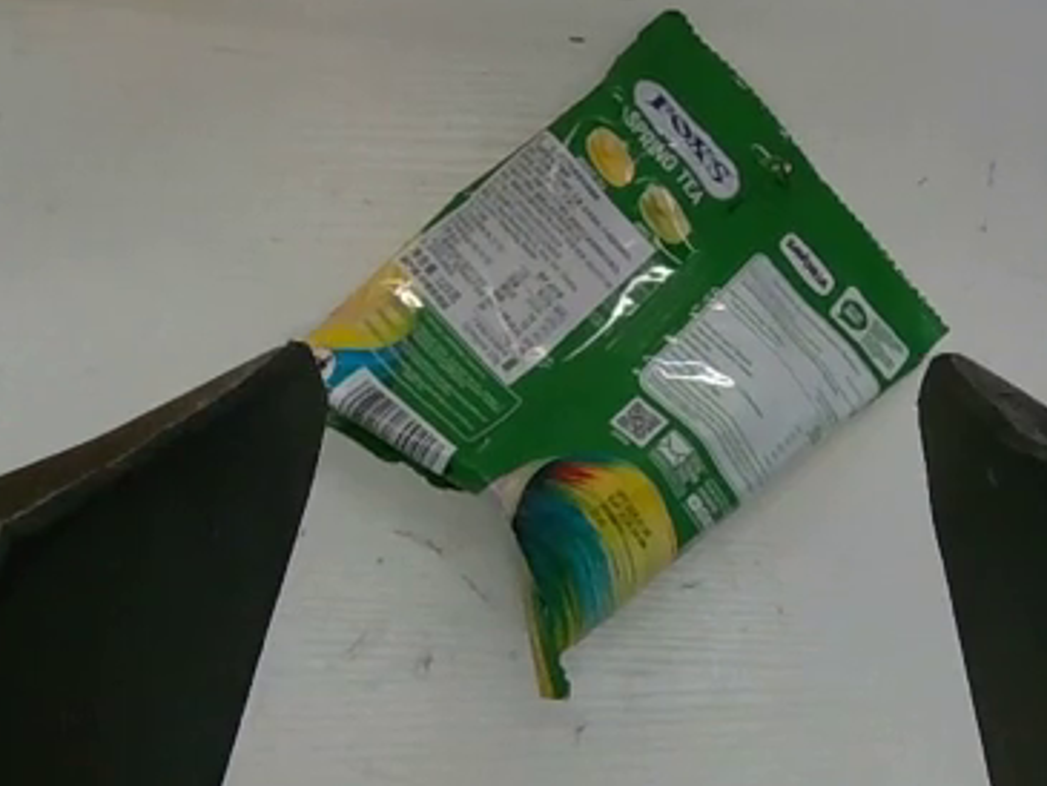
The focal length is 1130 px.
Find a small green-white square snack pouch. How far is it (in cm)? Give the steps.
Location: (649, 308)
Opposite edges: (464, 193), (746, 496)
Span in pixels = sqrt((746 - 464)^2 + (496 - 193)^2) = 414 px
Actual span: about 12.0 cm
Depth = focal length * actual span / span in pixels = 1130 * 12.0 / 414 = 32.8 cm
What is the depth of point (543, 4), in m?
0.354
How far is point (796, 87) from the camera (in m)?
0.363
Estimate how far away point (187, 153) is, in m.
0.337
